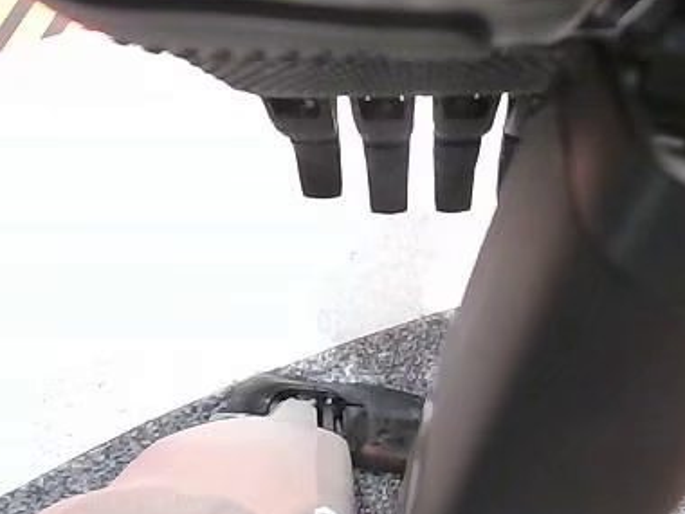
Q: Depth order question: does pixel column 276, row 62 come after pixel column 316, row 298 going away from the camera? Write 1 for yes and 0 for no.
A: 0
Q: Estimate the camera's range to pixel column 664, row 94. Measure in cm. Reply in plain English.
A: Estimated at 4.6 cm.
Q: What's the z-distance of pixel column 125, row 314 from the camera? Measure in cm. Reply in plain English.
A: 54.7 cm or so.
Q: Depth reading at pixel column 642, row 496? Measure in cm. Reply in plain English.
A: Around 6.2 cm.
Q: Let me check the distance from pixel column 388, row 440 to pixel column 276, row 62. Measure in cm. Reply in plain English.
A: My estimate is 43.3 cm.
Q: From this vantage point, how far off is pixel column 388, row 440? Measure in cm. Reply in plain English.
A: Looks like 46.2 cm.
